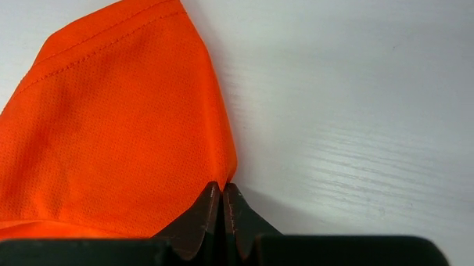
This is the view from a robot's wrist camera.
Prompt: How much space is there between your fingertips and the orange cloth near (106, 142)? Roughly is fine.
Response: 60 mm

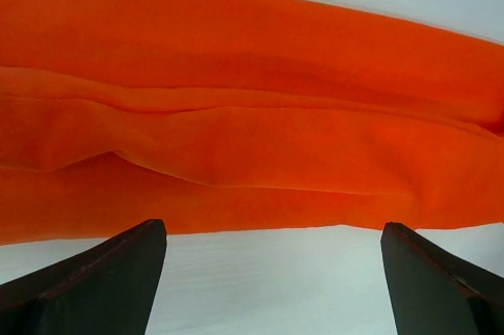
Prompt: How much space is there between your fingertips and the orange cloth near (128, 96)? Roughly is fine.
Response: 87 mm

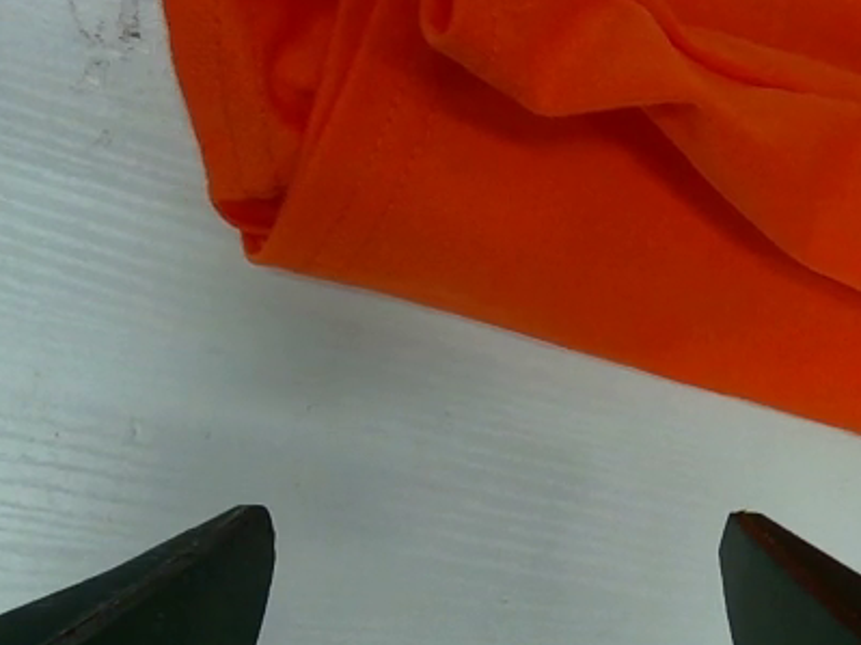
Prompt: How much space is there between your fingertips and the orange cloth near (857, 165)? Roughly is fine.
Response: 120 mm

